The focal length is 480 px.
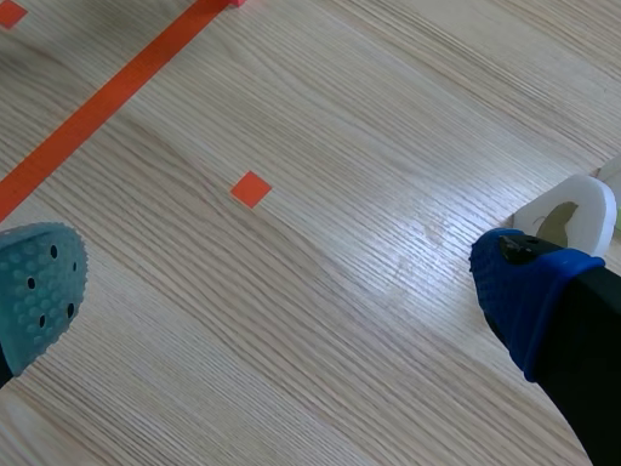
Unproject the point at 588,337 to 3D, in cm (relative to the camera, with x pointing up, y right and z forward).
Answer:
(-1.7, 4.6, 7.7)

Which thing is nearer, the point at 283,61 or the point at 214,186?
the point at 214,186

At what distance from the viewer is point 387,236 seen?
12.27 inches

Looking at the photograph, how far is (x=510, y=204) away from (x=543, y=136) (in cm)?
6.4

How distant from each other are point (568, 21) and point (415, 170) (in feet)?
0.646

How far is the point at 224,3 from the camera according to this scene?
35.6cm

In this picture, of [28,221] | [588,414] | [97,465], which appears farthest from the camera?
[28,221]

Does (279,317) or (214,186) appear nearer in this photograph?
(279,317)

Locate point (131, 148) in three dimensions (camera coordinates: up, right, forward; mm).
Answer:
(56, -118, 315)

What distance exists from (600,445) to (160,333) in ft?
0.812

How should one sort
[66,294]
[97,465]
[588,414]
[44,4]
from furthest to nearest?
[44,4]
[97,465]
[66,294]
[588,414]

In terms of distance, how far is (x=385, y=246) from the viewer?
30.9 centimetres

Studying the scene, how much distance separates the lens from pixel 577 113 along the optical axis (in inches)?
13.90

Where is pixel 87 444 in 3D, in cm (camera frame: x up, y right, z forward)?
(-11.6, -12.2, 26.0)

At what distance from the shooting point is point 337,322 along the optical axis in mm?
292

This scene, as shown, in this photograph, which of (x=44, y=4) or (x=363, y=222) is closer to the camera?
(x=363, y=222)

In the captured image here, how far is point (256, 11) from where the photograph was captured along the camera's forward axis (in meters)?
0.357

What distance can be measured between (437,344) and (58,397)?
0.222 m

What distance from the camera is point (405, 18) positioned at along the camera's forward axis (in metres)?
0.366

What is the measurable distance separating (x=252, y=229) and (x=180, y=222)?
4.6cm

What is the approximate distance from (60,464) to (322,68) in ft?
0.978

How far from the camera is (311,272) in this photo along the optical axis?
11.81 inches

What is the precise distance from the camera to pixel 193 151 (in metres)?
0.318
